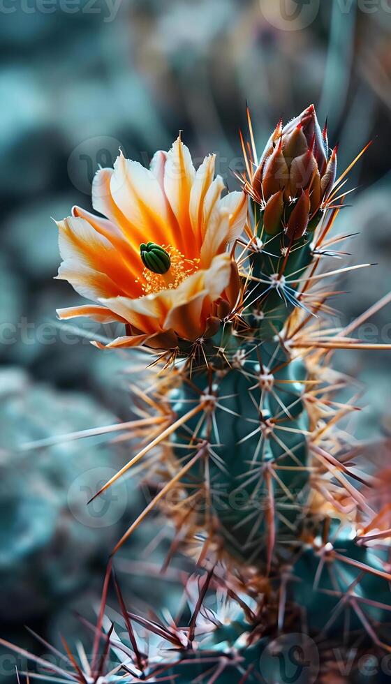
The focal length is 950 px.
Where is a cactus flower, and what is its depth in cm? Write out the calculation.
Pixel: (156, 250)
Opposite edges: (122, 346), (187, 149)
Apparent size = √((187 - 122)² + (346 - 149)²) = 207 px
True size ≈ 6.0 cm
Depth = focal length · true size / apparent size = 950 · 6.0 / 207 = 27.5 cm
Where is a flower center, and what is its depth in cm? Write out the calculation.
Pixel: (161, 263)
Opposite edges: (142, 271), (199, 262)
Apparent size = √((199 - 142)² + (271 - 262)²) = 58 px
True size ≈ 1.7 cm
Depth = focal length · true size / apparent size = 950 · 1.7 / 58 = 27.8 cm
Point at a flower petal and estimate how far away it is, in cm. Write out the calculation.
Pixel: (181, 192)
Opposite edges: (178, 137), (188, 257)
Apparent size = √((188 - 178)² + (257 - 137)²) = 120 px
True size ≈ 3.5 cm
Depth = focal length · true size / apparent size = 950 · 3.5 / 120 = 27.7 cm
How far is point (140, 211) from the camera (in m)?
0.28
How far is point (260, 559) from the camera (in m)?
0.33
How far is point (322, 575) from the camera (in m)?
0.32
